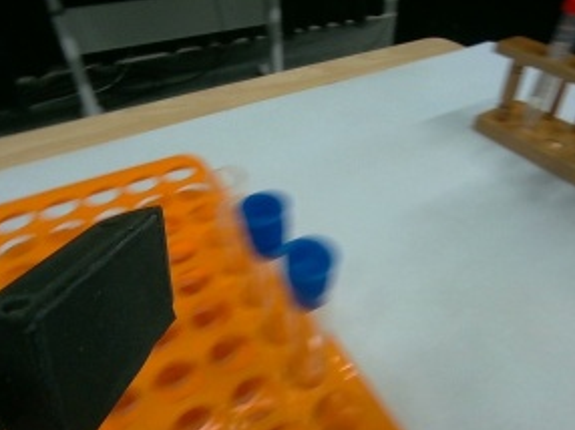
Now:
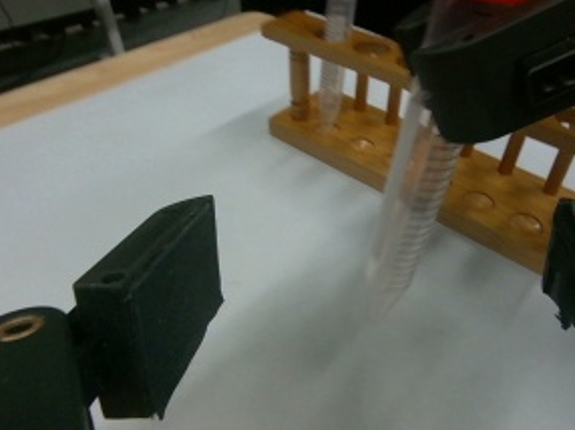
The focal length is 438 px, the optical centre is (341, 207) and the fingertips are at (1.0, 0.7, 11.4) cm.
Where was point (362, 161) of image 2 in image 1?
[555, 156]
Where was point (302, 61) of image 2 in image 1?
[516, 73]
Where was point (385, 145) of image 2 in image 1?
[574, 147]
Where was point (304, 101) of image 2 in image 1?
[509, 105]
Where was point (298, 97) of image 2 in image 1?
[506, 101]
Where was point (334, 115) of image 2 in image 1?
[534, 119]
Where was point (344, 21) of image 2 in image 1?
[566, 46]
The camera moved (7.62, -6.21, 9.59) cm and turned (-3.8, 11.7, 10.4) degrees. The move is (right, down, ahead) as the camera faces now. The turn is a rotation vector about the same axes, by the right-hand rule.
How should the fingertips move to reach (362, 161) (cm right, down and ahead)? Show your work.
Match in image 1: (555, 156)
Lens distortion: small
Corrected for the turn = (555, 156) rotated by (3.8, -11.7, -10.4) degrees = (441, 103)
Shift in x = 441 - 362 = 79 px
Pixels from centre = 441 - 341 = 100 px
Depth = (focal length * move right - pixels from centre * move ahead) / shift = (438 * 7.62 - 100 * 9.59) / 79 = (3337.56 - 959) / 79 = 2378.56 / 79 = 30.1 cm
Right of the camera = (x - centre x) * depth / focal length = (362 - 341) * 30.1 / 438 = 1.4 cm
Down from the camera = (y - centre y) * depth / focal length = (161 - 207) * 30.1 / 438 = -3.2 cm
From the fingertips = (right, down, depth) - fingertips = (1.4, -3.2, 30.1) - (1.0, 0.7, 11.4) = (0.4, -3.9, 18.7) cm
Would closing now pinch that exact spot? no
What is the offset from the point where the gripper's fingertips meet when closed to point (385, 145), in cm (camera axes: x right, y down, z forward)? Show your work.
Match in image 1: (574, 147)
Lens distortion: small
Corrected for the turn = (574, 147) rotated by (3.8, -11.7, -10.4) degrees = (456, 92)
Shift in x = 456 - 385 = 71 px
Pixels from centre = 456 - 341 = 115 px
Depth = (focal length * move right - pixels from centre * move ahead) / shift = (438 * 7.62 - 115 * 9.59) / 71 = (3337.56 - 1102.85) / 71 = 2234.71 / 71 = 31.5 cm
Right of the camera = (x - centre x) * depth / focal length = (385 - 341) * 31.5 / 438 = 3.2 cm
Down from the camera = (y - centre y) * depth / focal length = (145 - 207) * 31.5 / 438 = -4.5 cm
From the fingertips = (right, down, depth) - fingertips = (3.2, -4.5, 31.5) - (1.0, 0.7, 11.4) = (2.2, -5.2, 20.1) cm
Would closing now pinch that exact spot? no
